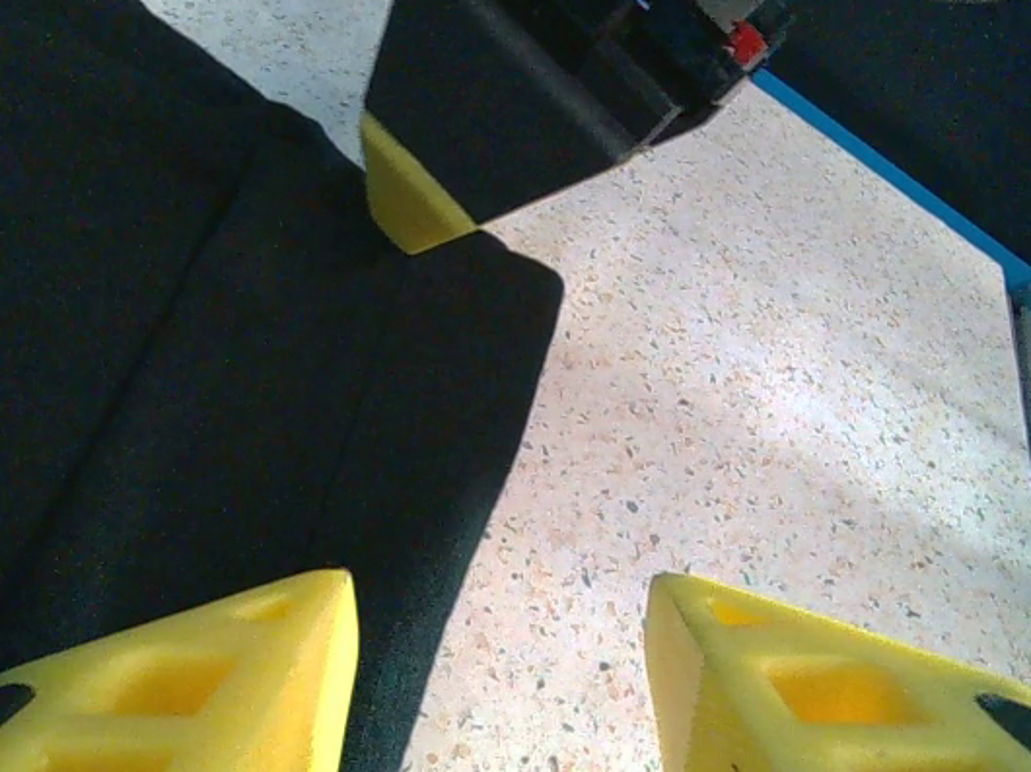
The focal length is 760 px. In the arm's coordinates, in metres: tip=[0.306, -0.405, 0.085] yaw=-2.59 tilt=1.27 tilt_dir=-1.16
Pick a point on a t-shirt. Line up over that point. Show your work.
T-shirt: at (104, 300)
Spot straight below the gripper: (346, 750)
Error right in the image ≈ -0.072 m
Error up in the image ≈ 0.085 m
Image right, in the arm's axes = (cos(yaw), sin(yaw)) = (cos(-2.59), sin(-2.59)) = (-0.852, -0.524)
Image up, in the arm's axes = (-sin(yaw), cos(yaw)) = (0.524, -0.852)
Move = error right × image right + error up × image up = -0.072 × (-0.852, -0.524) + 0.085 × (0.524, -0.852) = (0.106, -0.035) m
Goal = tip + move = (0.306, -0.405) + (0.106, -0.035) = (0.412, -0.440) m
Distance to move = √(0.106² + (-0.035)²) = 0.112 m
Already lined up (within 0.02 m)? 0.112 ≥ 0.02, so no
